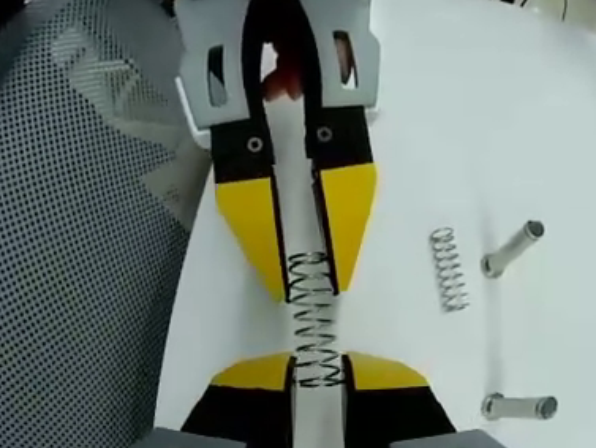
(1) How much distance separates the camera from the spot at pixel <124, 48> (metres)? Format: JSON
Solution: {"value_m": 0.186}
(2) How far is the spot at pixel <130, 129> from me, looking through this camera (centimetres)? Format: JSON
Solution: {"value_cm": 20.1}
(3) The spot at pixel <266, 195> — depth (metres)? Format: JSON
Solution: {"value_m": 0.127}
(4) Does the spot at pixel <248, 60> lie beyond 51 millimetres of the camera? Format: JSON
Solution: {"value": true}
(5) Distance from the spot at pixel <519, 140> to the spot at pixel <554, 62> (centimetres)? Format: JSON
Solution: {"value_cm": 19.1}
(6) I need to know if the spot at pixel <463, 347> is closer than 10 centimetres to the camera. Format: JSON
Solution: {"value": false}
